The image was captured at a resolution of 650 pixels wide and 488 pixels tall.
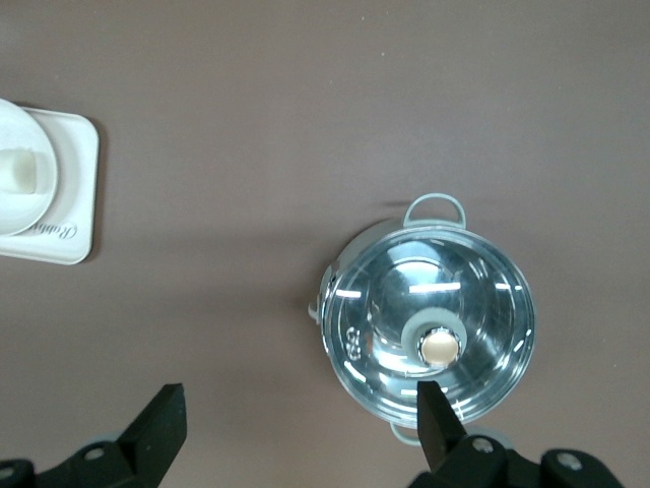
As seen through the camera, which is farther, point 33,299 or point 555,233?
point 33,299

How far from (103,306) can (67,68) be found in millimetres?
352

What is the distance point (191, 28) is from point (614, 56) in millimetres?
579

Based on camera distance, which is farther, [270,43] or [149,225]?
[149,225]

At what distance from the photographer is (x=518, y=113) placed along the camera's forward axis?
21.16 inches

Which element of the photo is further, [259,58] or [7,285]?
[7,285]

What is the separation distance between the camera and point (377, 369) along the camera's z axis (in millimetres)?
516

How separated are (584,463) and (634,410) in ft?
2.142

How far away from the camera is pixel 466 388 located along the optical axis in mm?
484

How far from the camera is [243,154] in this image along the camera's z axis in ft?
1.846

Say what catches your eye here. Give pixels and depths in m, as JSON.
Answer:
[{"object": "bun", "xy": [21, 171], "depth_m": 0.573}]

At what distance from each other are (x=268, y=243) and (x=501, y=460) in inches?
19.63

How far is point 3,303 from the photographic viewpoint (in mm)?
607

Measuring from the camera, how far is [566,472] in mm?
91

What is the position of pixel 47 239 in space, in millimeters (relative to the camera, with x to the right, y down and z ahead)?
(-422, -9, 585)

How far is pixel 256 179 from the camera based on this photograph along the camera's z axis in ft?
1.857

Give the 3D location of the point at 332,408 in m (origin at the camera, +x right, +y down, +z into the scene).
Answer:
(0.008, 0.250, 0.602)

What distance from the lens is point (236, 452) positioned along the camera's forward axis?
61.8 cm
